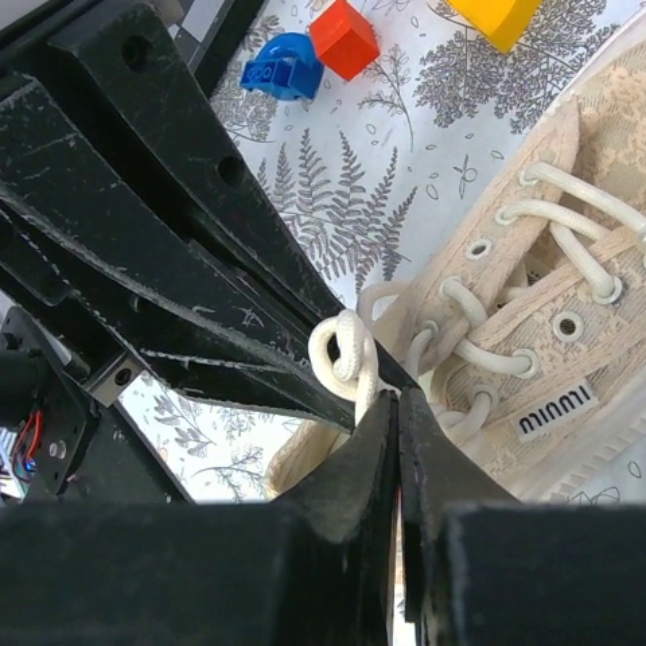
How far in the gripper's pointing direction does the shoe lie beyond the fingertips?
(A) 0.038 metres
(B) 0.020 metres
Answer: A
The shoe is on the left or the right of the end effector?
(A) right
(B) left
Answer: A
